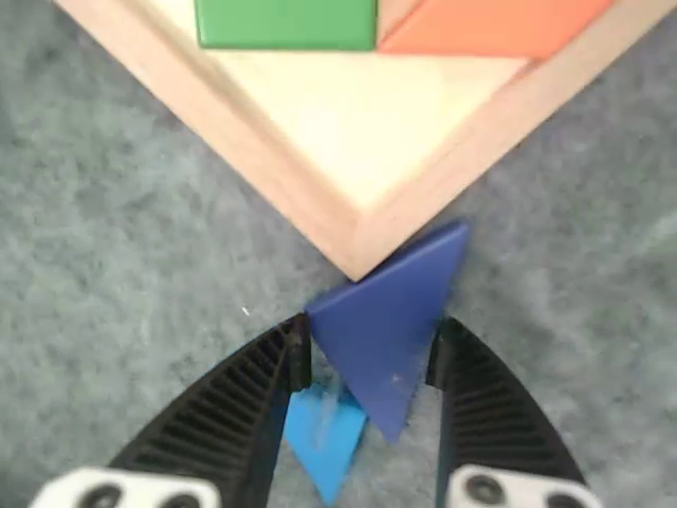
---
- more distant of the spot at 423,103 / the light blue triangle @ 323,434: the light blue triangle @ 323,434
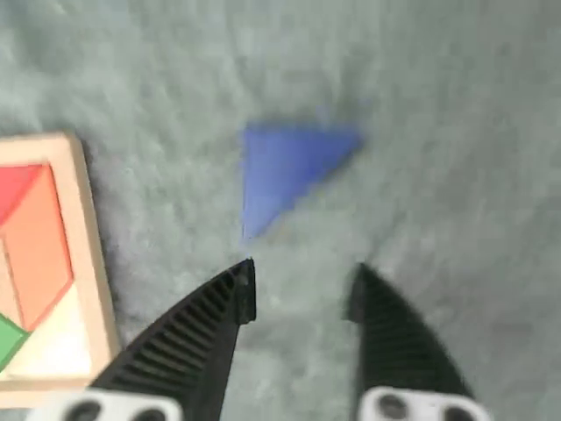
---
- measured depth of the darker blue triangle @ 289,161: 15.8 centimetres
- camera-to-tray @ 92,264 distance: 16.7 centimetres
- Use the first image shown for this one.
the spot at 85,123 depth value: 11.0 centimetres
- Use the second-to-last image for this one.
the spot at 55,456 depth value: 14.9 centimetres
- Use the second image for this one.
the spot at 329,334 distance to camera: 17.7 centimetres
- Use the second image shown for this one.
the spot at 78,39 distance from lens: 15.3 centimetres
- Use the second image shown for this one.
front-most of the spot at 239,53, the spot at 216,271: the spot at 239,53
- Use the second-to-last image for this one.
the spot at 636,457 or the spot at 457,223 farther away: the spot at 636,457
